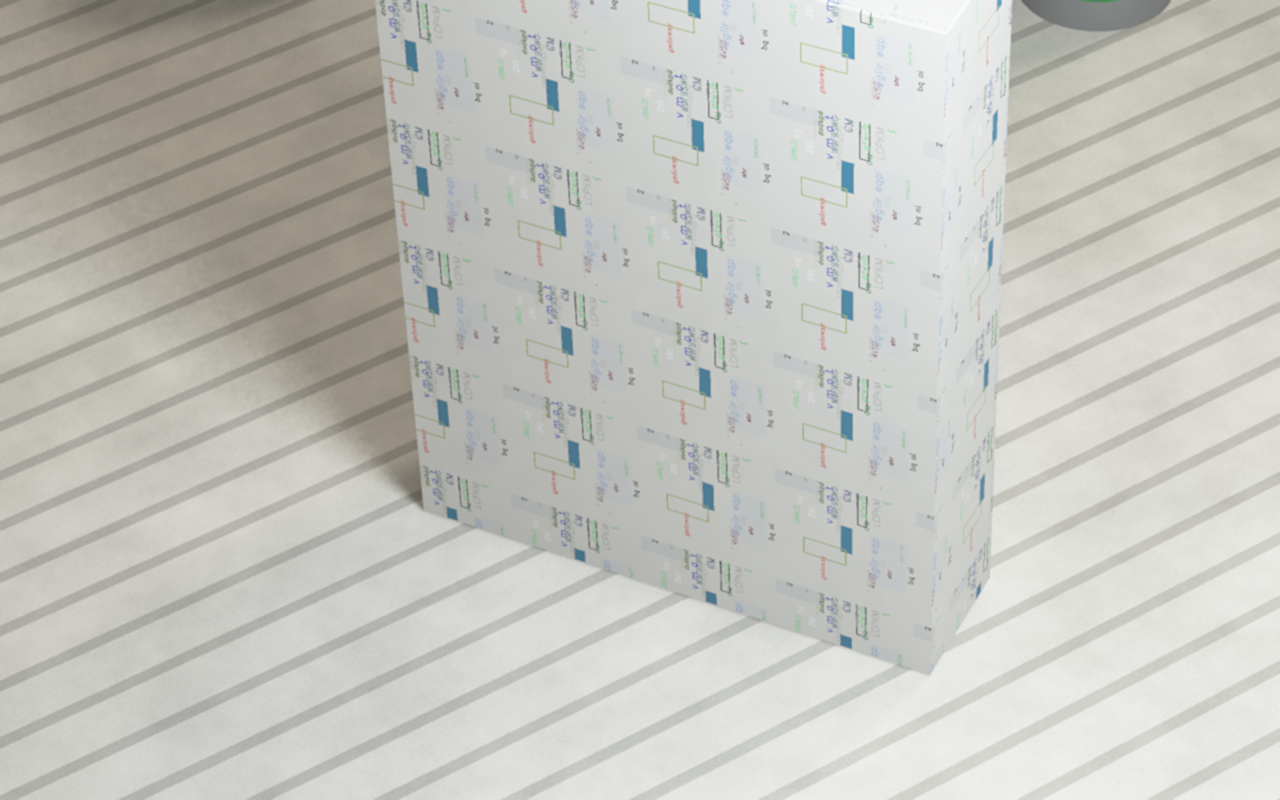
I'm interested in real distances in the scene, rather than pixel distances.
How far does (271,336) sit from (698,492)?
0.23m

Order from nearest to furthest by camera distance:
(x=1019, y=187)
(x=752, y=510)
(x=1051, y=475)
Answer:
1. (x=752, y=510)
2. (x=1051, y=475)
3. (x=1019, y=187)

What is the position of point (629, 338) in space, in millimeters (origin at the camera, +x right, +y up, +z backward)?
(-4, 21, -1299)

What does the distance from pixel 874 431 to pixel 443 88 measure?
181 mm

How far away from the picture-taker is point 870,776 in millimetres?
1300

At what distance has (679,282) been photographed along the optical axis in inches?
50.04

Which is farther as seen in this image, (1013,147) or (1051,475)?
(1013,147)

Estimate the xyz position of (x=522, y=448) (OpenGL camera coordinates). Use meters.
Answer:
(-0.041, -0.017, -1.359)

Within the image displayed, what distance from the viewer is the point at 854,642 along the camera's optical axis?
134.2cm

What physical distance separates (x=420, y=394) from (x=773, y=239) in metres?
0.18

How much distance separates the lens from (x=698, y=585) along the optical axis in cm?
136.1

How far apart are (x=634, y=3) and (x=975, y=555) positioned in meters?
0.26

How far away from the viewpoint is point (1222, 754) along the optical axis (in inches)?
51.28

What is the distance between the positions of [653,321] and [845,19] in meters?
0.16

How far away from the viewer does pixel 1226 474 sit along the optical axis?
1406 mm

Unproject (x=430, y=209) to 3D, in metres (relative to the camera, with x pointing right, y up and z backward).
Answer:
(-0.071, 0.064, -1.304)

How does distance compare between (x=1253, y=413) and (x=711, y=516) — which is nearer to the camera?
(x=711, y=516)

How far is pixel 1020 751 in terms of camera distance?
4.287 ft

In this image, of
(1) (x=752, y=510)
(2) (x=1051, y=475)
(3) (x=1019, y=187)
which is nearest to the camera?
(1) (x=752, y=510)

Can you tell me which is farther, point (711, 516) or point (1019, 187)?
point (1019, 187)

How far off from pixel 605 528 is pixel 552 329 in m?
0.09

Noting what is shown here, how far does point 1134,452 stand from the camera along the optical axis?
141.7 centimetres

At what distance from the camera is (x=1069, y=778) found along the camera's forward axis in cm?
129.7
